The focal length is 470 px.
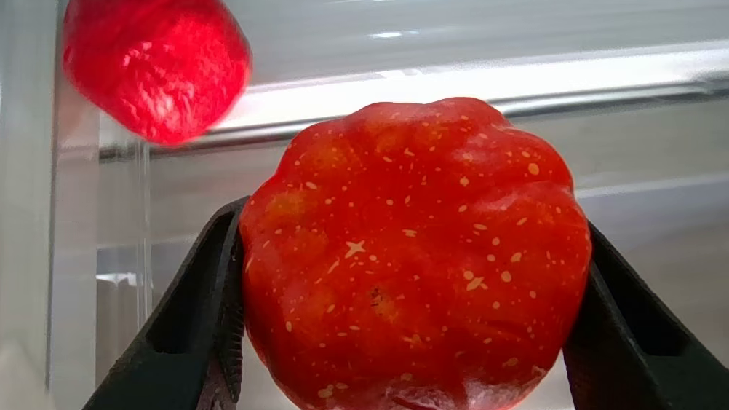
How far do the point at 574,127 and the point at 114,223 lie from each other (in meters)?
0.32

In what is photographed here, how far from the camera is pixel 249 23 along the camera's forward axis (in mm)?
302

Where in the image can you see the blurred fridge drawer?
(475, 81)

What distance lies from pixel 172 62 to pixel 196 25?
0.02 m

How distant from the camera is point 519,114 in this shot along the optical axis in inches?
12.69

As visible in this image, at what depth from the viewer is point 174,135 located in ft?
0.71

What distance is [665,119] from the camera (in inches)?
12.90

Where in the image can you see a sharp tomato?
[412,263]

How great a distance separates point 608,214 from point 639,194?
1.04 inches

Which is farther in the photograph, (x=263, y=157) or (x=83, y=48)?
(x=263, y=157)

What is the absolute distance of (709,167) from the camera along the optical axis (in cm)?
31.8

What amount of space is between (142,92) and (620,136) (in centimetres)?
29.6

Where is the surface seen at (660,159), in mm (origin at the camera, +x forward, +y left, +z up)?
(321, -200, 31)

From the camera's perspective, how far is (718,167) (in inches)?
12.53

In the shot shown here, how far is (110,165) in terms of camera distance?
31.8 centimetres

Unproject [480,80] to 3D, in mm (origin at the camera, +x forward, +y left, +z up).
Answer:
(292, -71, 75)

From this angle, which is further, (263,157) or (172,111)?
(263,157)

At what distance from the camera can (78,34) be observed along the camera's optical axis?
0.19m
